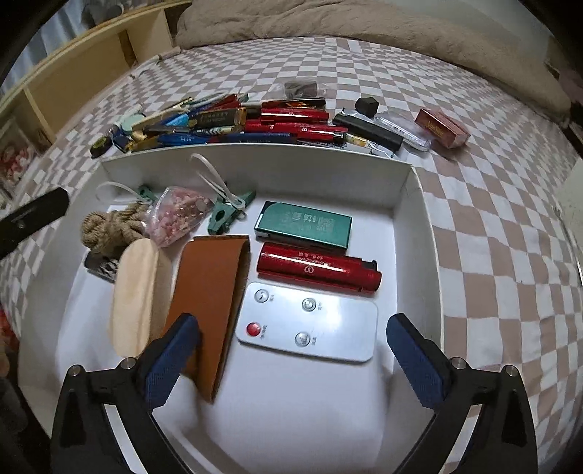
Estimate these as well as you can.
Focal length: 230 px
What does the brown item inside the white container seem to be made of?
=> It seems to be made of leather.
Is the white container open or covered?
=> Open
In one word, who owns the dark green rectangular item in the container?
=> Unknown
Please estimate how far the item near (306,321) lies from the item near (442,127). A rough figure will do.
=> About 10 inches.
